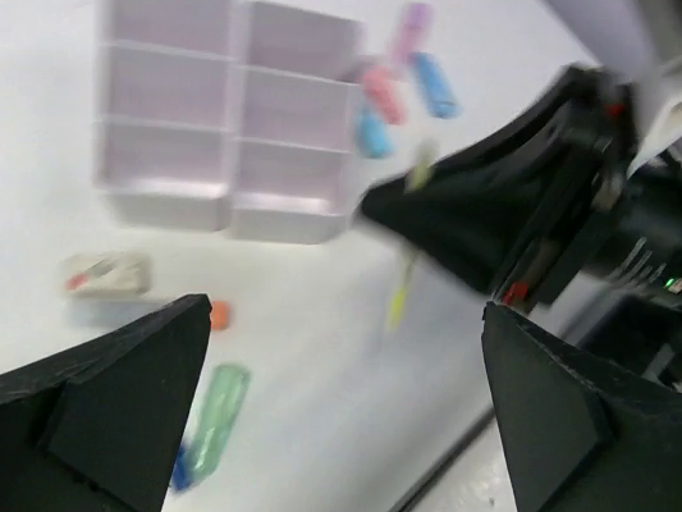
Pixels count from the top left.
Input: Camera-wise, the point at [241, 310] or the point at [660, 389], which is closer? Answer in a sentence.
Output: I'd say the point at [660, 389].
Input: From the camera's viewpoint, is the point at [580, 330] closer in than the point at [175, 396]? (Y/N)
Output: N
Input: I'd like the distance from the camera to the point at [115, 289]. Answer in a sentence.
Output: The camera is 40.3 centimetres from the point at [115, 289].
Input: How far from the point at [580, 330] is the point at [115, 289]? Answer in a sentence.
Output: That's roughly 44.6 centimetres.
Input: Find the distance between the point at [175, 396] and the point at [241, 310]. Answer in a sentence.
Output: They're about 31.3 centimetres apart.
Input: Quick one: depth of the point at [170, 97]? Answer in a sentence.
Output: It's about 42.0 centimetres away.
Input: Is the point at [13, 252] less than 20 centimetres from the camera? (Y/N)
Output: N
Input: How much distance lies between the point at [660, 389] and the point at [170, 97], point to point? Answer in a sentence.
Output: I get 41.9 centimetres.
